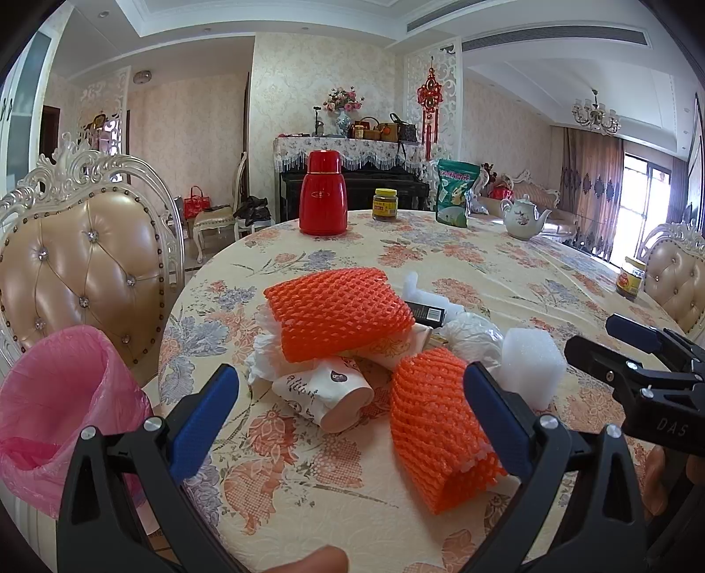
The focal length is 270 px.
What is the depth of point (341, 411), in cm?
19.3
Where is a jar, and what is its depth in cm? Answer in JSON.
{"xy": [385, 202], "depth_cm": 89.5}
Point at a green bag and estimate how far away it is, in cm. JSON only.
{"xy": [456, 176], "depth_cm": 88.0}
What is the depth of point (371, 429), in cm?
21.1
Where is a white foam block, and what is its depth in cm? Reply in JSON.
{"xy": [532, 370], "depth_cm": 19.6}
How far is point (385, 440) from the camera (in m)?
0.200
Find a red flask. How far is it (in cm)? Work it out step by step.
Position in the image: (324, 195)
Endpoints: (301, 192), (346, 192)
Size in the image = 346 - 301 = 45 px
Physical size ≈ 12.3 cm
Depth = focal length × physical size / size in the image = 270 × 12.3 / 45 = 73.8 cm
